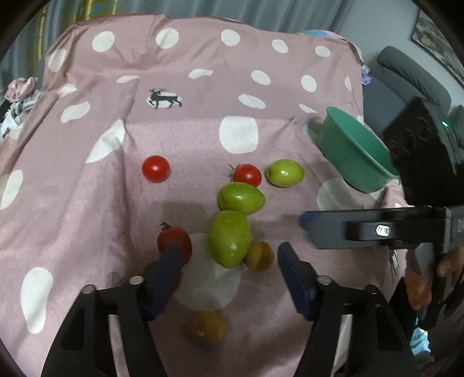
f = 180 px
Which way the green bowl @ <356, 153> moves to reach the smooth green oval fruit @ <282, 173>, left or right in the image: left.
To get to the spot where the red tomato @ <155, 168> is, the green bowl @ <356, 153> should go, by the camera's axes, 0.273 meters to the left, 0.039 meters down and 0.055 meters back.
